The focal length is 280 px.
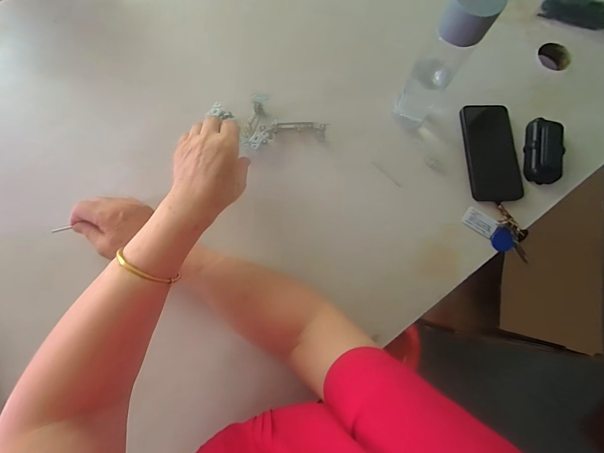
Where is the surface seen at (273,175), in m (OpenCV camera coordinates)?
(-0.047, -0.085, 0.463)

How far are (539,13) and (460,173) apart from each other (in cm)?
36.8

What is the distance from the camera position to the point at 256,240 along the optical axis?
47.1cm

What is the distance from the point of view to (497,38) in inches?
21.58

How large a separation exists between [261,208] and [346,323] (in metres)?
0.24

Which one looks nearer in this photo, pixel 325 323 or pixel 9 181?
pixel 325 323

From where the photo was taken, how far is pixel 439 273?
1.319ft

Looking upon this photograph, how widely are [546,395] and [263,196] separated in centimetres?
121.0

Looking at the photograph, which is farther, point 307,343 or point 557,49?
point 557,49

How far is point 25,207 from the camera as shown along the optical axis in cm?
43.5

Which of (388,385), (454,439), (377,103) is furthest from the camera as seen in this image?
(377,103)

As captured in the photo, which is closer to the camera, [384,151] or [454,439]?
[454,439]

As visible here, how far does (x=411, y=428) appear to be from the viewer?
0.21 meters

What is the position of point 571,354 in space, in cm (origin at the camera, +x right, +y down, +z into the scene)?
(71.7, 34.1, 73.3)

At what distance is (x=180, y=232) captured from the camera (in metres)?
0.29

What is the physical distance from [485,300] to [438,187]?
51.4 cm

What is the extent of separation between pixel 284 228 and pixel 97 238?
0.26 meters

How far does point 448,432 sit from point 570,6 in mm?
723

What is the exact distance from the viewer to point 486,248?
0.42 m

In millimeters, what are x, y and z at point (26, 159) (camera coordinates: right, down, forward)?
(-444, -108, 444)

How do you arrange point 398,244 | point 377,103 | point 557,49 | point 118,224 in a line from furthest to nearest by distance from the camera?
point 557,49 > point 377,103 > point 398,244 > point 118,224

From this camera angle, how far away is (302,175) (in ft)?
1.49

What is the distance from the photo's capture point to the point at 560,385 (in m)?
0.87
